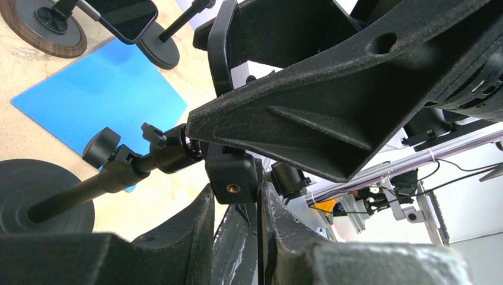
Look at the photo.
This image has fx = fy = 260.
Input: If x were measured leftward from the right edge, which of the phone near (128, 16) and the image centre would have the higher x, the object or the centre?
Output: the object
Input: The phone sits toward which compass direction, west or east, if this photo was taken with the camera level and looking south?
Output: east
